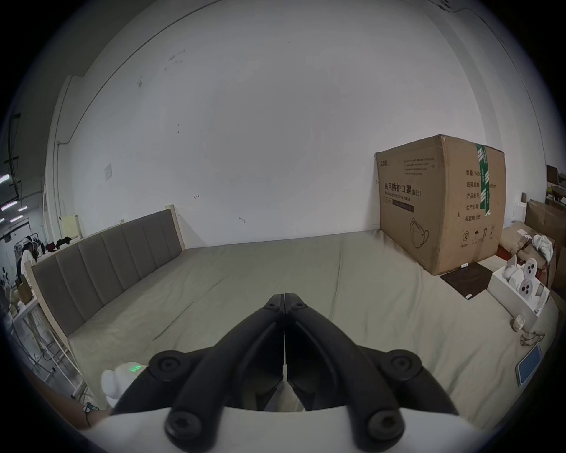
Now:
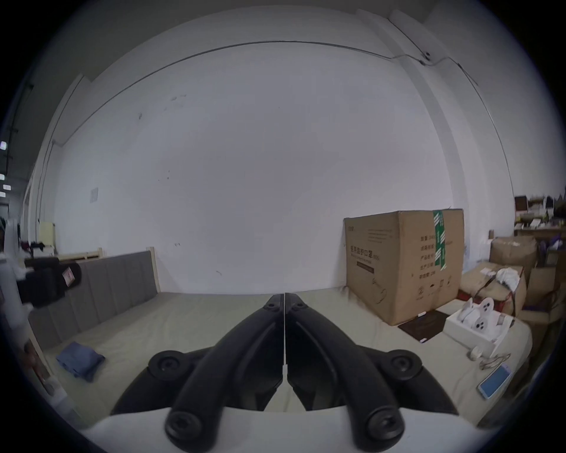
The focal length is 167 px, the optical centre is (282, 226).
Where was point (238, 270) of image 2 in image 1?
[262, 215]
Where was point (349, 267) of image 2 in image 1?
[383, 208]
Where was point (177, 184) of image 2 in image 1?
[188, 136]
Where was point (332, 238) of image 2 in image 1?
[363, 174]
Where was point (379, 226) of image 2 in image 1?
[418, 155]
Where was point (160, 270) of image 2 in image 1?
[182, 228]
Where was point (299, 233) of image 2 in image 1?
[326, 169]
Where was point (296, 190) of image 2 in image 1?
[319, 123]
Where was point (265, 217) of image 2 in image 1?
[287, 154]
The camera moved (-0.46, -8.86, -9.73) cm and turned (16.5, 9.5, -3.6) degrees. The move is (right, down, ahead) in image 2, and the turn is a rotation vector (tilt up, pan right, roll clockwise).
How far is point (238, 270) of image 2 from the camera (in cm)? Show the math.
Same point in image 1: (262, 215)
Lens distortion: small
With the camera's turn undone = (262, 215) rotated by (-16.5, -9.5, 3.6) degrees = (231, 262)
Shift in y = 262 − 270 = -8 px, too small to triangulate
Estimated depth ≈ 114.7 cm
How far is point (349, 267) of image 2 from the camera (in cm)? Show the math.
Same point in image 1: (383, 208)
Lens distortion: too large to triangulate
Estimated depth ≈ 110.3 cm
